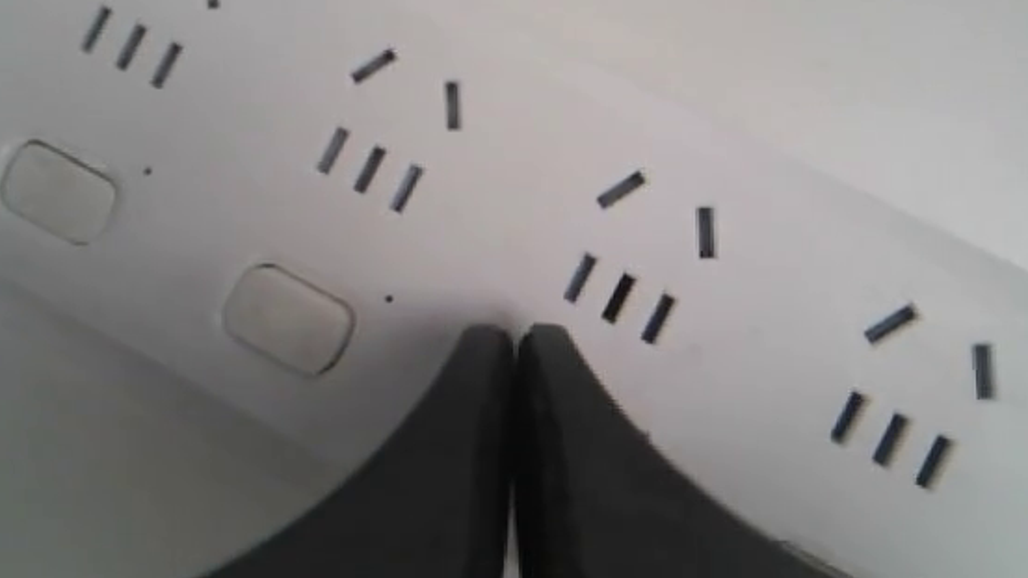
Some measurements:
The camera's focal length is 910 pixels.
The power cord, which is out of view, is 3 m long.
The switch seen at (285, 320), length end to end? 0.019 m.
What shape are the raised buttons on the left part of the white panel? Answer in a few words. Rectangular with rounded corners
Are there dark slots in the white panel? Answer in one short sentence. Yes, the white panel has dark slots in it.
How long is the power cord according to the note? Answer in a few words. 3 m
will need to grip the switch seen at (285, 320), how wide is it 0.012 m.
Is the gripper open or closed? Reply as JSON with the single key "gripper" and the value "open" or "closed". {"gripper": "closed"}
